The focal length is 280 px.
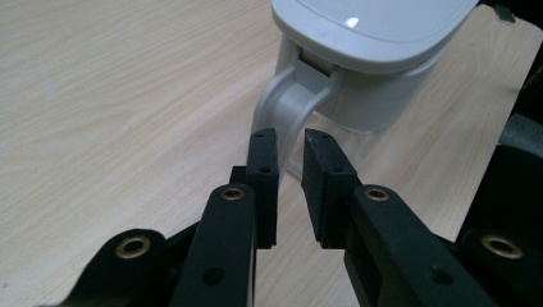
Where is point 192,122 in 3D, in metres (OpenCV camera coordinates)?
(-0.063, -0.025, 0.220)

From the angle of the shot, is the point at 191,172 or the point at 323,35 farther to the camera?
the point at 191,172

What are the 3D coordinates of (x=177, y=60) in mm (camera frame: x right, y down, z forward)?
(-89, -88, 262)

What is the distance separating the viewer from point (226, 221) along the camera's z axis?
0.07m

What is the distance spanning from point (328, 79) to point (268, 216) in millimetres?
69

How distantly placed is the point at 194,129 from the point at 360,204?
170mm

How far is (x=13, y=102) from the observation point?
21.1 cm

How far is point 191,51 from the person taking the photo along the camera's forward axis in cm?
27.3

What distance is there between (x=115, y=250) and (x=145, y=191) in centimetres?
13.5

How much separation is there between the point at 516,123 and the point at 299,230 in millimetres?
1574

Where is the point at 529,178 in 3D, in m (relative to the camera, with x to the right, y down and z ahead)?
(0.294, 0.028, 0.315)

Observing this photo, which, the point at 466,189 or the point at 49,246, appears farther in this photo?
the point at 466,189

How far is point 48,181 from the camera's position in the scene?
17.7 cm

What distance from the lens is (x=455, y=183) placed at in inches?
8.51

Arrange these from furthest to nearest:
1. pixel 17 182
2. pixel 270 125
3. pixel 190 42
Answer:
pixel 190 42 → pixel 17 182 → pixel 270 125

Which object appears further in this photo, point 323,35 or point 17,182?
point 17,182

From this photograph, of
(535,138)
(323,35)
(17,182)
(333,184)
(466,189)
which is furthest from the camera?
(535,138)

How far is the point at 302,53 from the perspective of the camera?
4.77 inches

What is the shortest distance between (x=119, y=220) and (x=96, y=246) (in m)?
0.02

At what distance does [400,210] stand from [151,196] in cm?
15.7

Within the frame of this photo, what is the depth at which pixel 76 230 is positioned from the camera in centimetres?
16.2

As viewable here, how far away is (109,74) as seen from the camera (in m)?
0.24

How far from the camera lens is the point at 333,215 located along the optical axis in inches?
3.11
